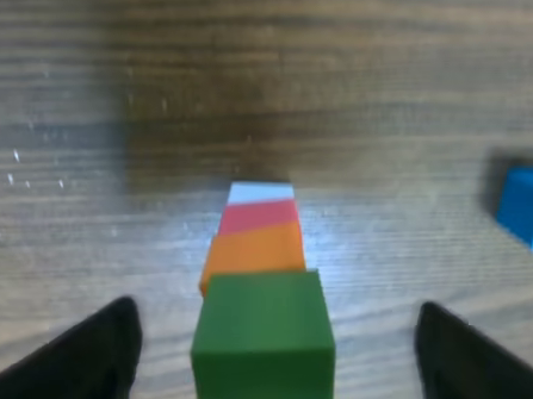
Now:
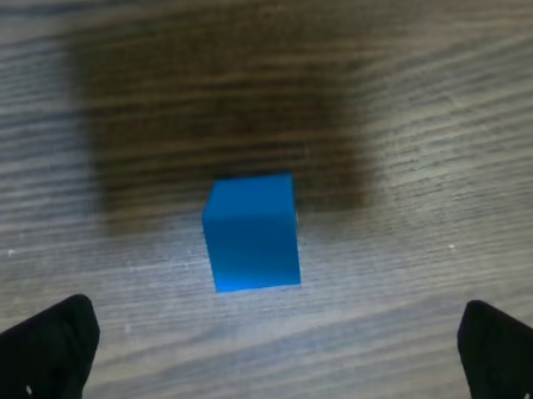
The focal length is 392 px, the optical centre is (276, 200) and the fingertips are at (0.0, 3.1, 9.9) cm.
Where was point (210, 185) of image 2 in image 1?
[508, 167]
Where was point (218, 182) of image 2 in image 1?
[517, 169]
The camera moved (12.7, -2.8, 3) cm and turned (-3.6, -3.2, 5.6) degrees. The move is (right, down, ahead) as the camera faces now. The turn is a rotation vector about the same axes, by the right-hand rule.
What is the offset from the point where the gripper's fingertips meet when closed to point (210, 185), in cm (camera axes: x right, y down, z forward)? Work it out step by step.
Match in image 1: (508, 167)
Lens distortion: small
With the camera's turn undone = (508, 167) rotated by (3.6, 3.2, -5.6) degrees = (535, 116)
Shift in x = 535 − 210 = 325 px
Pixels from centre = 535 − 276 = 259 px
Depth = (focal length × move right − pixels from centre × move ahead) / shift = (392 × 12.7 − 259 × 3) / 325 = (4978.4 − 777) / 325 = 4201.4 / 325 = 12.9 cm
Right of the camera = (x − centre x) × depth / focal length = (210 − 276) × 12.9 / 392 = -2.2 cm
Down from the camera = (y − centre y) × depth / focal length = (185 − 200) × 12.9 / 392 = -0.5 cm
Offset = (right, down, depth) − fingertips = (-2.2, -0.5, 12.9) − (0.0, 3.1, 9.9) = (-2.2, -3.6, 3.0) cm
Would closing now pinch that exact spot? no
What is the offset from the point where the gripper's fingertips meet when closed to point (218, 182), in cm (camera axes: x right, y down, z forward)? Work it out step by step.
Match in image 1: (517, 169)
Lens distortion: small
With the camera's turn undone = (517, 169) rotated by (3.6, 3.2, -5.6) degrees = (545, 117)
Shift in x = 545 − 218 = 327 px
Pixels from centre = 545 − 276 = 269 px
Depth = (focal length × move right − pixels from centre × move ahead) / shift = (392 × 12.7 − 269 × 3) / 327 = (4978.4 − 807) / 327 = 4171.4 / 327 = 12.8 cm
Right of the camera = (x − centre x) × depth / focal length = (218 − 276) × 12.8 / 392 = -1.9 cm
Down from the camera = (y − centre y) × depth / focal length = (182 − 200) × 12.8 / 392 = -0.6 cm
Offset = (right, down, depth) − fingertips = (-1.9, -0.6, 12.8) − (0.0, 3.1, 9.9) = (-1.9, -3.7, 2.9) cm
Would closing now pinch that exact spot? no
